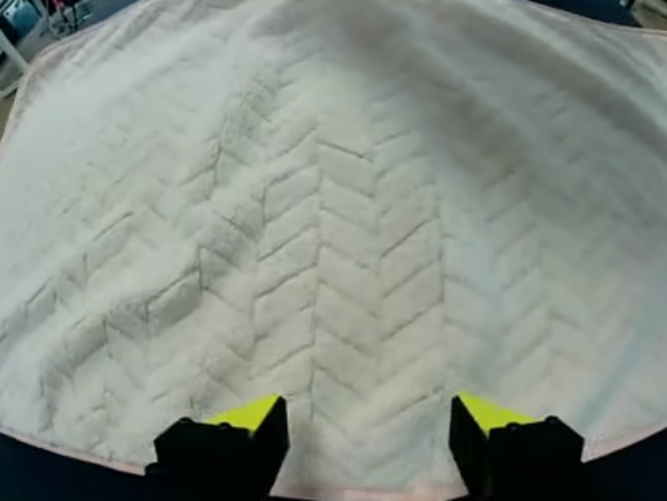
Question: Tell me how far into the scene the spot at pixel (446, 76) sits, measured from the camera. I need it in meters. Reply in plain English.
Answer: The distance from the camera to the spot at pixel (446, 76) is 0.170 m.

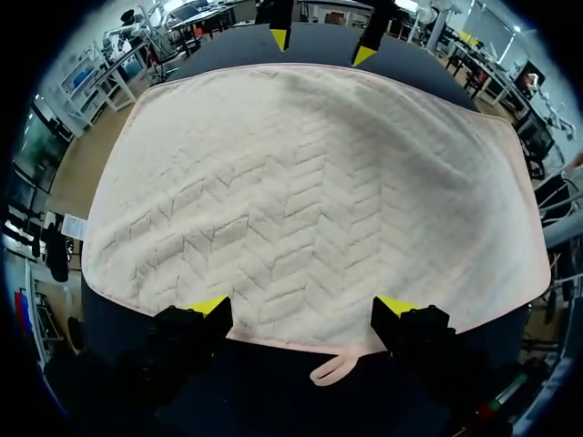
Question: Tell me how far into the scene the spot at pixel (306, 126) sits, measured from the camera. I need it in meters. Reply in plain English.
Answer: The distance from the camera to the spot at pixel (306, 126) is 0.173 m.

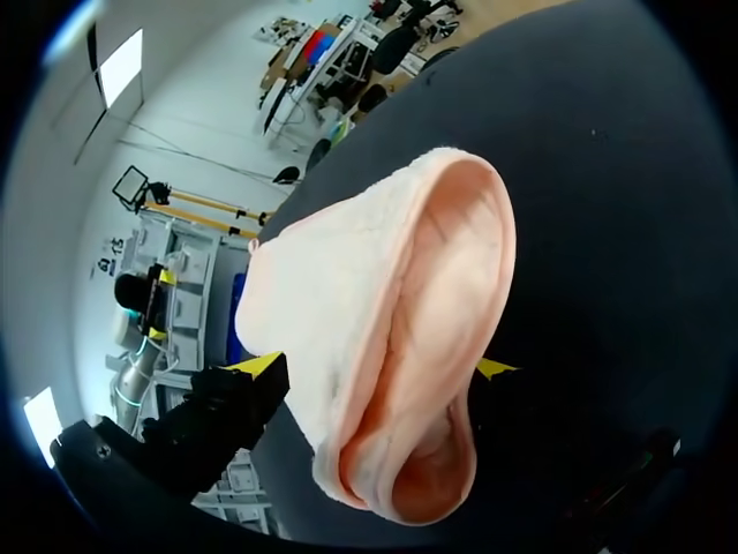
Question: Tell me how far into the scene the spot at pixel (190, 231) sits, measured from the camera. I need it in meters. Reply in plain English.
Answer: The distance from the camera to the spot at pixel (190, 231) is 1.468 m.

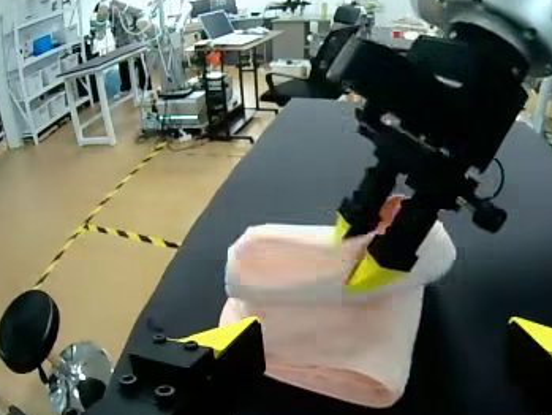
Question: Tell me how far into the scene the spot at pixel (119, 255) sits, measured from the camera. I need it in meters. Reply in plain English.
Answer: The distance from the camera to the spot at pixel (119, 255) is 1.564 m.

